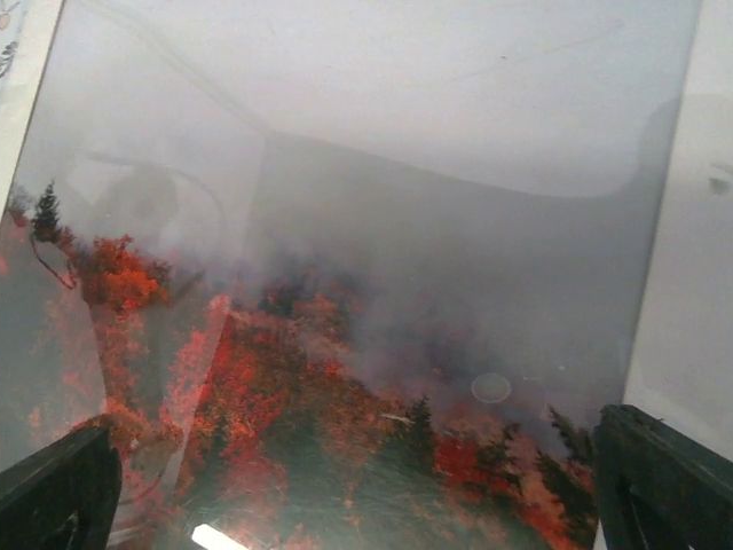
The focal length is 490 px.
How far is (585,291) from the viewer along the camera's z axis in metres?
0.13

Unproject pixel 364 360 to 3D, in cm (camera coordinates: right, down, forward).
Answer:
(-0.1, 2.5, 14.4)

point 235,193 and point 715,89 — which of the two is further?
point 235,193

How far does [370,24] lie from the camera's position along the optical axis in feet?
0.54

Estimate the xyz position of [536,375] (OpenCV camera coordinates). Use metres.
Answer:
(0.043, 0.025, 0.128)

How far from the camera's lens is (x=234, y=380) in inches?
6.20

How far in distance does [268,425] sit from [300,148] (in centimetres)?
9.1

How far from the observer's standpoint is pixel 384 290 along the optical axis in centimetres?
14.6

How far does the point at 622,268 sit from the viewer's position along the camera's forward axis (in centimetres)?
12.6

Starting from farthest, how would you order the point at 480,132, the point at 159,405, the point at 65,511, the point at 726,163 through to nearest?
the point at 159,405, the point at 480,132, the point at 726,163, the point at 65,511

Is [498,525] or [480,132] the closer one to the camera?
[498,525]

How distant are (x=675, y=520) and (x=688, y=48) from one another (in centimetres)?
11.3

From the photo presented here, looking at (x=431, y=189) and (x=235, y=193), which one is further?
(x=235, y=193)

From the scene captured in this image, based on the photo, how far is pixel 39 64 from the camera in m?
0.23

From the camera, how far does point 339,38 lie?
0.17m

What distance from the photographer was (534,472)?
124mm

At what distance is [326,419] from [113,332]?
9.3 centimetres

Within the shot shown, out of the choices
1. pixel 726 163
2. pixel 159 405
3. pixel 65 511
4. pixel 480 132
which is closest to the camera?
pixel 65 511

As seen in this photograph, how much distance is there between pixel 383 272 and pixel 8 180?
0.19 m

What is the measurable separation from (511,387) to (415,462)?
0.03 meters

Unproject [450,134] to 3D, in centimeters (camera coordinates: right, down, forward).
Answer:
(2.4, -4.1, 14.8)

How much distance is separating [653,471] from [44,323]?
211 mm

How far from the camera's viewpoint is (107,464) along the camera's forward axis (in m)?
0.09
